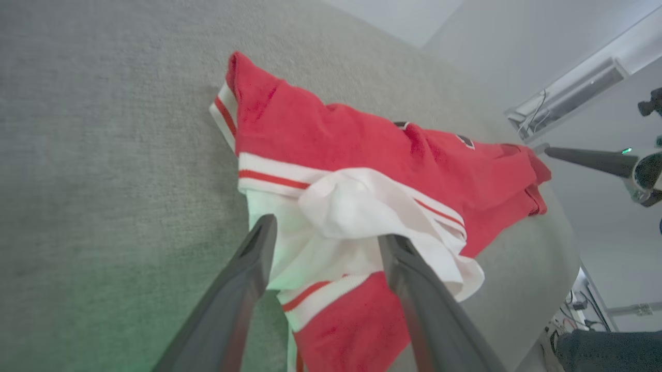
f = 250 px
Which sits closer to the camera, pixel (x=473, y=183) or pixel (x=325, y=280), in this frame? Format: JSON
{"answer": "pixel (x=325, y=280)"}
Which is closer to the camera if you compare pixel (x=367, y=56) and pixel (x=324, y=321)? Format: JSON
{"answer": "pixel (x=324, y=321)"}
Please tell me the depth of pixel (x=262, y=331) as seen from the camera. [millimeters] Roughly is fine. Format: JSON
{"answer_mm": 112}
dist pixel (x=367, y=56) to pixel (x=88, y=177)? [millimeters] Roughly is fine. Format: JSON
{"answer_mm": 266}
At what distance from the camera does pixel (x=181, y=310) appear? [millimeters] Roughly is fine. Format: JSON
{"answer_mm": 98}
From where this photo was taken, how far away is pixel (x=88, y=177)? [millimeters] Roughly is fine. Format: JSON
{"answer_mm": 98}
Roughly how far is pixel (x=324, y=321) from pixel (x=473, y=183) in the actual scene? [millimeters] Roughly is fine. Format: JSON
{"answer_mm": 173}
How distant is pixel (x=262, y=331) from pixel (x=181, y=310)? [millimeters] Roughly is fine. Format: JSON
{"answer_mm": 36}
